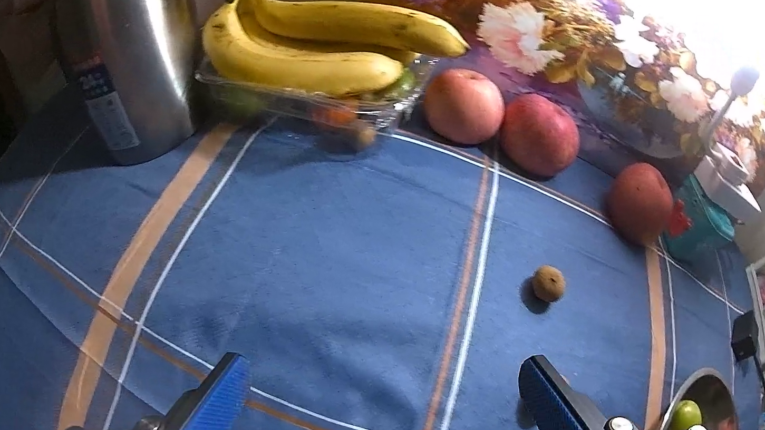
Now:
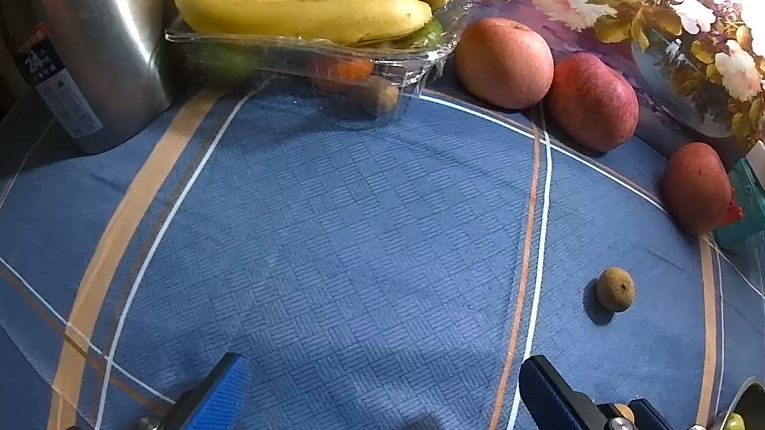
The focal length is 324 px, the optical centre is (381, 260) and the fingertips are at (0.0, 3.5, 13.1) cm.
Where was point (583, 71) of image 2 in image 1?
[527, 111]
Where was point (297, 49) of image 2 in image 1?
[299, 99]
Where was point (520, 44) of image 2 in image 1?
[472, 92]
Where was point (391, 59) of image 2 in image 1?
[367, 110]
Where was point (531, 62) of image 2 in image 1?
[481, 106]
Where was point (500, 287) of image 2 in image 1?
[446, 278]
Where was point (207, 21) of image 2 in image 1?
[231, 69]
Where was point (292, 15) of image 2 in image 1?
[297, 71]
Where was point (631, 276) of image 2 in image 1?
[562, 272]
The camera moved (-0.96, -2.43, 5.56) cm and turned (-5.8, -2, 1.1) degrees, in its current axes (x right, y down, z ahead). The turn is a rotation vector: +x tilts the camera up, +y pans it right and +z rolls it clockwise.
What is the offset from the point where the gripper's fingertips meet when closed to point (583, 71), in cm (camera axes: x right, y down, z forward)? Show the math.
In image 1: (527, 111)
Lens distortion: too large to triangulate
Estimated depth ≈ 16.7 cm
Right of the camera ≈ 14.3 cm
Down from the camera ≈ -13.3 cm
Offset = (right, down, depth) - fingertips = (14.3, -13.3, 16.7) - (0.0, 3.5, 13.1) = (14.3, -16.8, 3.6) cm
If I closed now, would that point be between the fingertips? no
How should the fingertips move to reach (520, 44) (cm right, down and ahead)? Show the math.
In image 1: (472, 92)
Lens distortion: too large to triangulate
Estimated depth ≈ 16.2 cm
Right of the camera ≈ 9.0 cm
Down from the camera ≈ -14.1 cm
Offset = (right, down, depth) - fingertips = (9.0, -14.1, 16.2) - (0.0, 3.5, 13.1) = (9.0, -17.6, 3.1) cm
If I closed now, would that point be between the fingertips? no
